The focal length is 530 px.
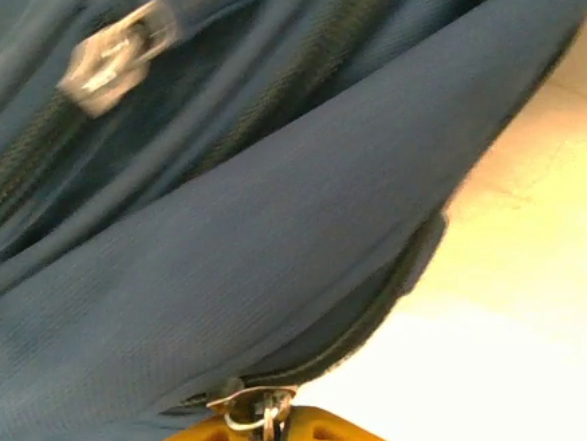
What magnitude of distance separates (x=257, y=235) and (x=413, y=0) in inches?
1.87

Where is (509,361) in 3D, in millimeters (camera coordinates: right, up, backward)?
(91, -59, -219)

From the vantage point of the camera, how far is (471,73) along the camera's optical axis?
0.286ft

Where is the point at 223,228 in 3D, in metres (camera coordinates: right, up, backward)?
(-0.011, -0.001, -0.080)

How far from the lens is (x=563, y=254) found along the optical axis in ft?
0.681

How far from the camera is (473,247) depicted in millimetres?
222

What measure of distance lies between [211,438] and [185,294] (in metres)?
0.022

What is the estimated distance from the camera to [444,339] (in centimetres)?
23.0

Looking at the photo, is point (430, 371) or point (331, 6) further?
point (430, 371)

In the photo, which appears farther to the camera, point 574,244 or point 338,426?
point 574,244

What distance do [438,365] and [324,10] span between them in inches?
7.32

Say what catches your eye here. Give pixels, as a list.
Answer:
- backpack [182,235]

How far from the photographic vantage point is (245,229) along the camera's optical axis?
0.080m

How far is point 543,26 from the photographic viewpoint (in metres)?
0.090

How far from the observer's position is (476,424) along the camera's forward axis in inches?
8.94

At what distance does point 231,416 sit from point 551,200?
171mm

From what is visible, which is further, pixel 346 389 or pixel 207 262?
pixel 346 389

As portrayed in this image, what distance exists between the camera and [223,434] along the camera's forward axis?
7.9 centimetres
